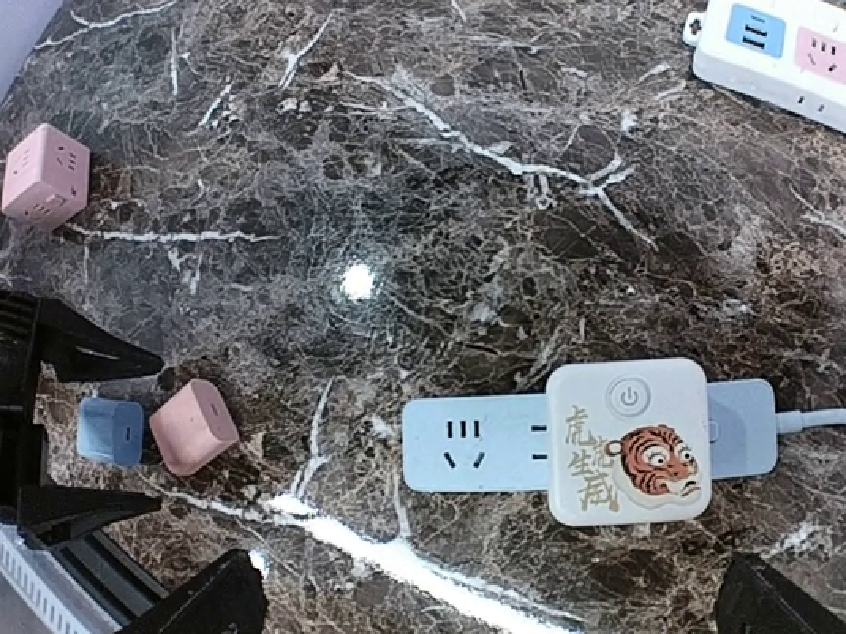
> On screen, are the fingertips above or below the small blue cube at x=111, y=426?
below
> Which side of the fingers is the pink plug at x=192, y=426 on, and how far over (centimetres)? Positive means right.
-16.9
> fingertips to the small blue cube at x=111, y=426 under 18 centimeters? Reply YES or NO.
NO
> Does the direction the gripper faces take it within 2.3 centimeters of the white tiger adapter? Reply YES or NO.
NO
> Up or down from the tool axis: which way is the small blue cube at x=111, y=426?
down
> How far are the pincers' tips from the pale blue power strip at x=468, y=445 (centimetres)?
14.9
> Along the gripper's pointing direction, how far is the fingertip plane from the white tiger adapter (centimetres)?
8.2
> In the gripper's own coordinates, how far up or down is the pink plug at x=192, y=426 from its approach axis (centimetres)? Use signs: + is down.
8.4
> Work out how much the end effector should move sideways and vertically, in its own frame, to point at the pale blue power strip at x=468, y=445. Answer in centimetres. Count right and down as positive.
[-1.1, 7.0]
